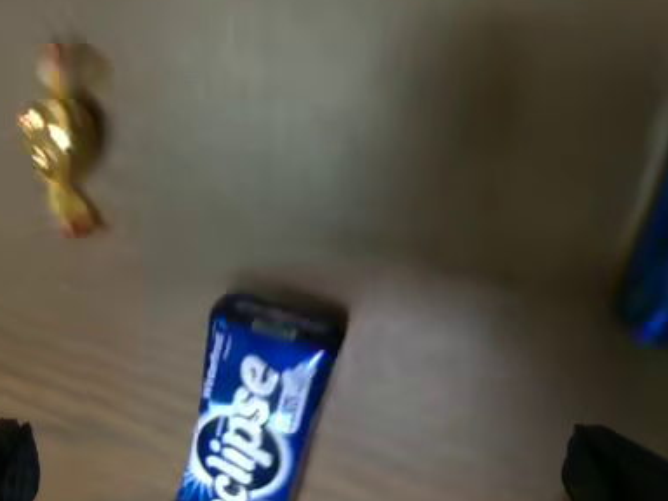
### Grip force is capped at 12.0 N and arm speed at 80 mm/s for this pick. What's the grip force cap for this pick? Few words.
12.0 N

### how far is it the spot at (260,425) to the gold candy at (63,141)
Straight line: 10.3 centimetres.

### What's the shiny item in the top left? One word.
Candy

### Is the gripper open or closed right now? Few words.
It's open

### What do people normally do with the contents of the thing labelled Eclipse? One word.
Eat

